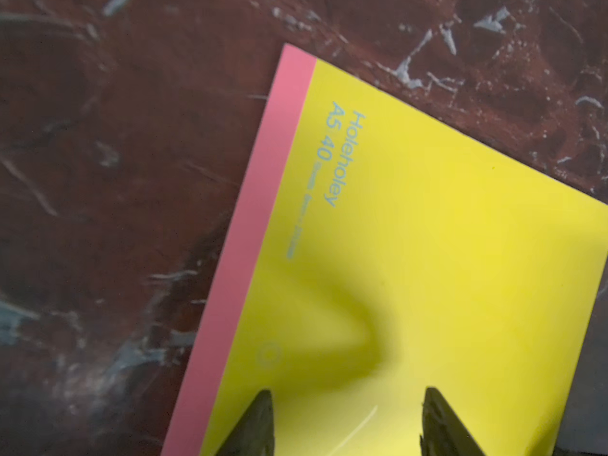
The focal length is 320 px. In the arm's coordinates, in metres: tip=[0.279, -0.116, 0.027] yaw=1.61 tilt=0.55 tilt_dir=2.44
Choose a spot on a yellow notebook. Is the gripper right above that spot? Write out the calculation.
Yellow notebook: at (410, 269)
Going straight down, the gripper lands at: (332, 379)
Gap right in the picture ≈ 0.028 m
Gap up in the picture ≈ 0.032 m
Picture right, in the arm's axes = (cos(yaw), sin(yaw)) = (cos(1.61), sin(1.61)) = (-0.039, 0.999)
Picture up, in the arm's axes = (-sin(yaw), cos(yaw)) = (-0.999, -0.039)
Move = gap right × picture right + gap up × picture up = 0.028 × (-0.039, 0.999) + 0.032 × (-0.999, -0.039) = (-0.033, 0.027) m
Target = tip + move = (0.279, -0.116) + (-0.033, 0.027) = (0.246, -0.089) m
Length of the move = √((-0.033)² + 0.027²) = 0.043 m
Lined up (within 0.02 m)? 0.043 ≥ 0.02, so no
